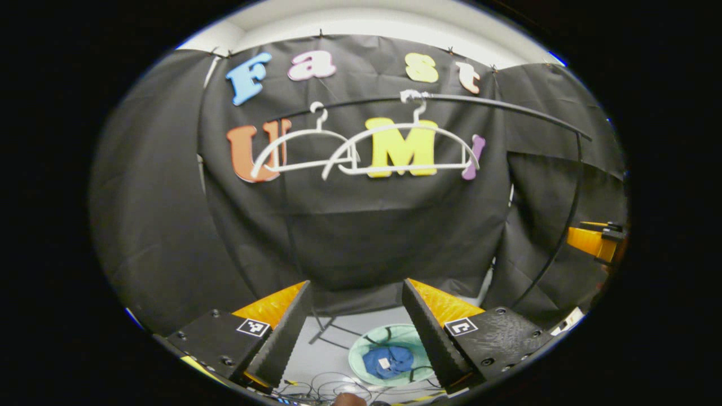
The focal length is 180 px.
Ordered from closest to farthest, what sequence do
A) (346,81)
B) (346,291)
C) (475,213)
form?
(346,81) → (475,213) → (346,291)

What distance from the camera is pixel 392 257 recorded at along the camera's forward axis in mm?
964

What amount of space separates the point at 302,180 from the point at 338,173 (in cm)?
15.7

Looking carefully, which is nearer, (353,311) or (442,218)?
(442,218)

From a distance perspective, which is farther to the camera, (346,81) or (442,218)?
(442,218)

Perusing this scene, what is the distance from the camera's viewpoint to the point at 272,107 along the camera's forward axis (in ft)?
1.991

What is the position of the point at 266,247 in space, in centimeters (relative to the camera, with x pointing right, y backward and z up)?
(-49.5, -84.3, -24.8)

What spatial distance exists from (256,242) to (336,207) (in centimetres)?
49.2

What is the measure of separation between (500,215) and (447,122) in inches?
26.58

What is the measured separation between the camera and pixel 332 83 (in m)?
0.607

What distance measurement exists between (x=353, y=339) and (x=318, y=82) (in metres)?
1.587

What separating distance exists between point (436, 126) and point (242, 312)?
929mm

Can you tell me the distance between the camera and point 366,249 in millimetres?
919

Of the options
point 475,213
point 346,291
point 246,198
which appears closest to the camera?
point 246,198

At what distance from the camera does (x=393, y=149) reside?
0.747m

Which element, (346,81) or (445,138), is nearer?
(346,81)

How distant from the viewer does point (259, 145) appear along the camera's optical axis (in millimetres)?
659

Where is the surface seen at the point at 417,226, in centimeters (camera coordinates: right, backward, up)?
(30.0, -89.6, -12.3)

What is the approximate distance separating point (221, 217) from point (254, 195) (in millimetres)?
248

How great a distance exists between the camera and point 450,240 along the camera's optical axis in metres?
0.922

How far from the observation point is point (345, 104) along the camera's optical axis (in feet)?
1.070

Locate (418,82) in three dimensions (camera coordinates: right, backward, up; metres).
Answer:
(0.283, -0.633, 0.677)

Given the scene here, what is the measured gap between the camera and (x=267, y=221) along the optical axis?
0.775 m
